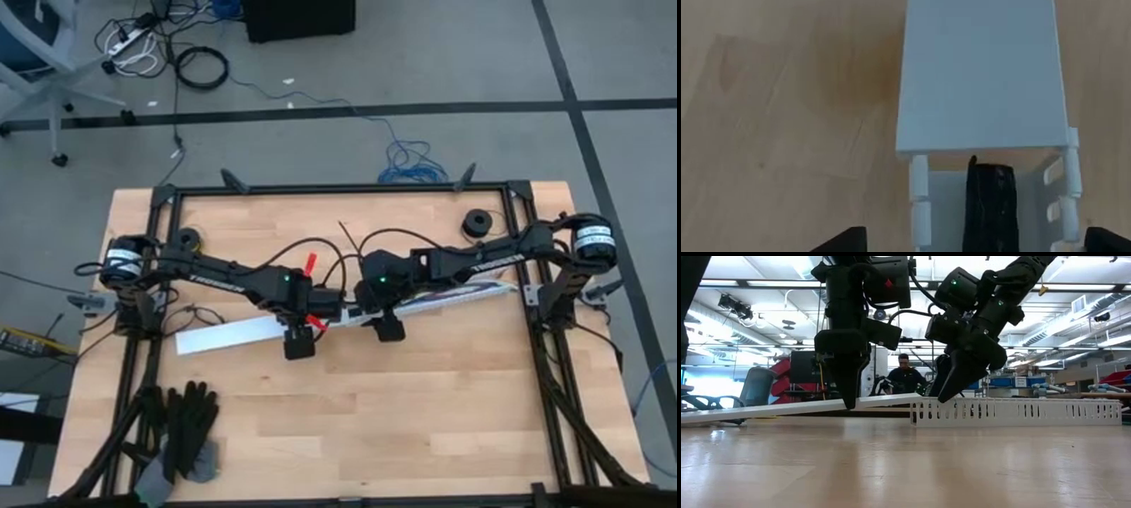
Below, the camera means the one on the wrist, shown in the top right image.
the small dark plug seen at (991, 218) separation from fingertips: 0.9 cm.
